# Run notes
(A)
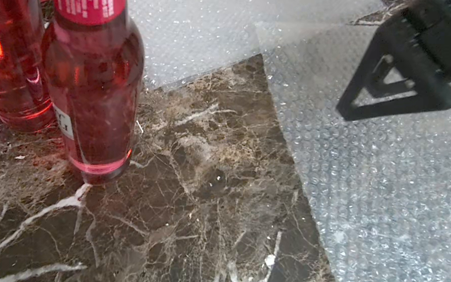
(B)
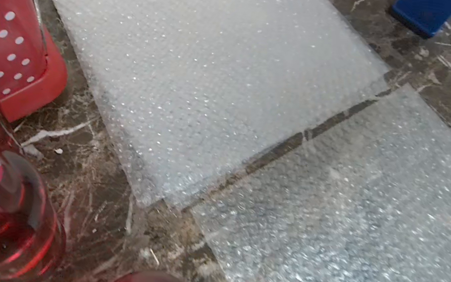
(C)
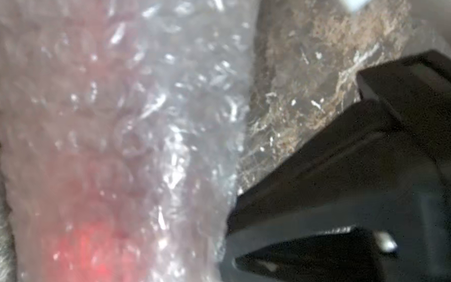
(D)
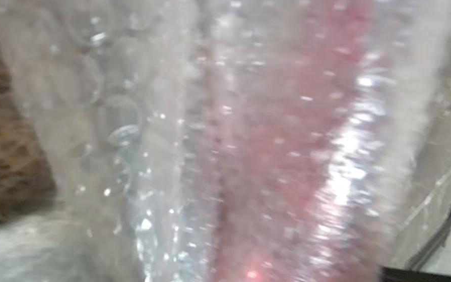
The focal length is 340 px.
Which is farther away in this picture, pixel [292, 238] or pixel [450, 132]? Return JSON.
{"answer": "pixel [450, 132]"}

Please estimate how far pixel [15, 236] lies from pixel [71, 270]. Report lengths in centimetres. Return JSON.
{"answer_cm": 2.8}

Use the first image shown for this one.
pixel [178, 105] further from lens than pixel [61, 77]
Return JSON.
{"answer": true}

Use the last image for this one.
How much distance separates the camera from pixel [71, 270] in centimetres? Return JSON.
{"answer_cm": 11.6}

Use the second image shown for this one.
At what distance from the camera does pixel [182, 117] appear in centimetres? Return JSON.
{"answer_cm": 32.7}

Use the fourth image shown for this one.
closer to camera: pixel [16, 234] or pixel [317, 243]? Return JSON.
{"answer": "pixel [16, 234]"}

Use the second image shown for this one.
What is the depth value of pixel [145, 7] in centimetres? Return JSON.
{"answer_cm": 36.3}

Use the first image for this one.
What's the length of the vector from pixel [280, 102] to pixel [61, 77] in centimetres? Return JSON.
{"answer_cm": 23.7}

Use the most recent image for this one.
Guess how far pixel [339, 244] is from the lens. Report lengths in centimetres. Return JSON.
{"answer_cm": 14.6}

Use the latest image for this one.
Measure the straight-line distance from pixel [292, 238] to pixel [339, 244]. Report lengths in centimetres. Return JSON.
{"answer_cm": 1.7}

